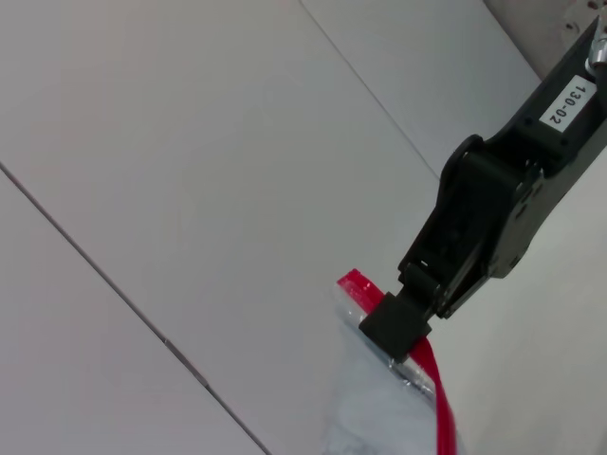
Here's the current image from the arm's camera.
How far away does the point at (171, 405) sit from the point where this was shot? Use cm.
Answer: 38.9 centimetres
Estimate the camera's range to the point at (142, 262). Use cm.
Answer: 41.0 centimetres
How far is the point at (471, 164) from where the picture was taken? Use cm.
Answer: 18.3 centimetres
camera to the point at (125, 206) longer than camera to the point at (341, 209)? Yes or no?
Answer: no
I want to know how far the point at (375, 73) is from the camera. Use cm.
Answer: 63.8 centimetres
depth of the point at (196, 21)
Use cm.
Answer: 51.1 centimetres
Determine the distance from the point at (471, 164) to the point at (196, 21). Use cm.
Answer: 39.3 centimetres
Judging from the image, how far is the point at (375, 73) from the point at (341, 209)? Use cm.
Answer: 18.7 centimetres
